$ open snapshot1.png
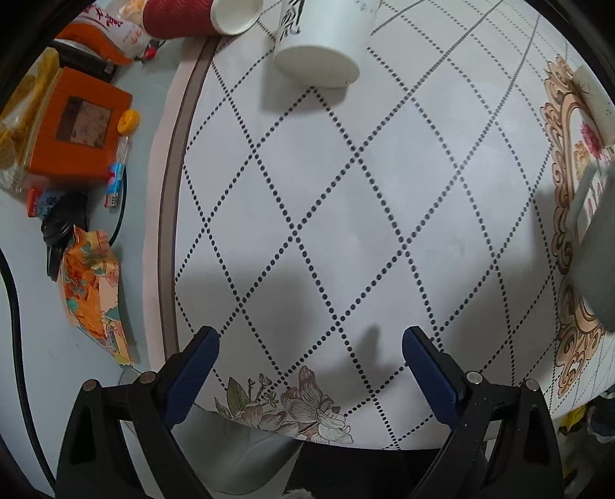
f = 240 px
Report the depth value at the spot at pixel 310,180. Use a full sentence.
Along the camera's viewing axis, the spot at pixel 310,180 is 14.1 centimetres out.
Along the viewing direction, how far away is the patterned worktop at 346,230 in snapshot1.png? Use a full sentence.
The estimated depth of the patterned worktop at 346,230 in snapshot1.png from the camera is 14.0 centimetres.
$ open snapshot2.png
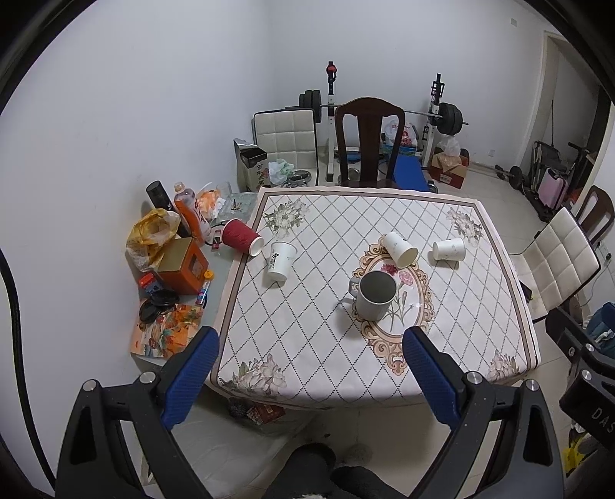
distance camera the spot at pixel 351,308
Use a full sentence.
Relative to the camera, the spot at pixel 351,308 sits at a depth of 56.4 centimetres.
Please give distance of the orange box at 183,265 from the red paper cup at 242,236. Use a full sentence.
The actual distance between the orange box at 183,265 and the red paper cup at 242,236 is close to 18.9 centimetres.
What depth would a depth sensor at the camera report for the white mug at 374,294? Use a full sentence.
The z-distance from the camera to the white mug at 374,294 is 48.5 centimetres.
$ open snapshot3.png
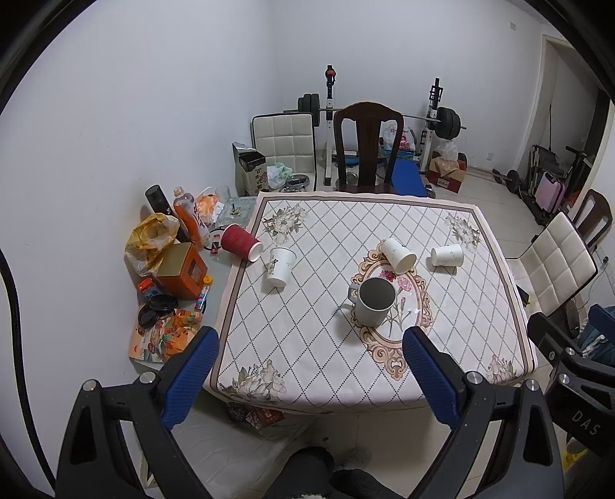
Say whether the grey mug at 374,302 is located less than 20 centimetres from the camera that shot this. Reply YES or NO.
NO.
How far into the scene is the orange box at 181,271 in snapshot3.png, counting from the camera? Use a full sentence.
Relative to the camera, the orange box at 181,271 in snapshot3.png sits at a depth of 53.5 centimetres.
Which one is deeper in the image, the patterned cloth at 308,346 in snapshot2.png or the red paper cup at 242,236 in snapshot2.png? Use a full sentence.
In terms of distance to the camera, between the red paper cup at 242,236 in snapshot2.png and the patterned cloth at 308,346 in snapshot2.png the larger belongs to the red paper cup.
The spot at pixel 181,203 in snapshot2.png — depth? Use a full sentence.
Measured from the camera, the spot at pixel 181,203 in snapshot2.png is 60.4 centimetres away.
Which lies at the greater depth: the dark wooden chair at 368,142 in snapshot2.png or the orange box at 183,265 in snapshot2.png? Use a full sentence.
Measured from the camera, the farther of the dark wooden chair at 368,142 in snapshot2.png and the orange box at 183,265 in snapshot2.png is the dark wooden chair.
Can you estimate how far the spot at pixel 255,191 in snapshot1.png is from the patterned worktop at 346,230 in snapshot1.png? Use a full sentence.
The distance from the patterned worktop at 346,230 in snapshot1.png to the spot at pixel 255,191 in snapshot1.png is 6.4 centimetres.
